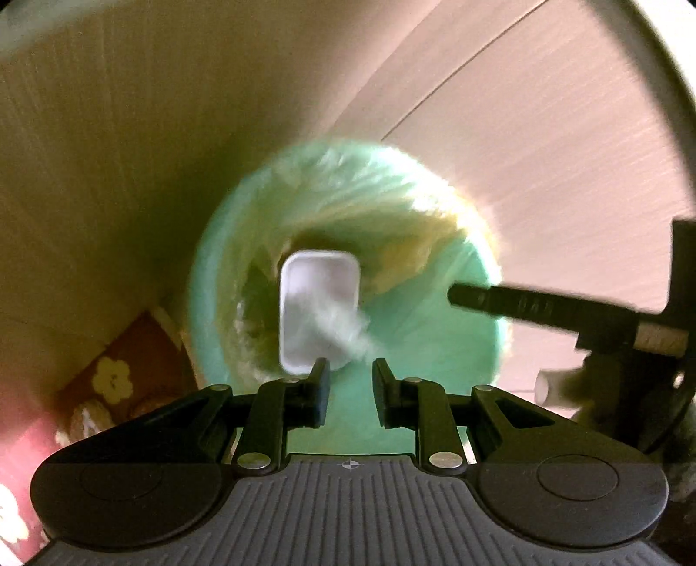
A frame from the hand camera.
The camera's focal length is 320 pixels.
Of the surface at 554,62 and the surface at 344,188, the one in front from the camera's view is the surface at 554,62.
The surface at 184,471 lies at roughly 0.052 m from the camera.
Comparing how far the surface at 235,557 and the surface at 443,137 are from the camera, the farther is the surface at 443,137.
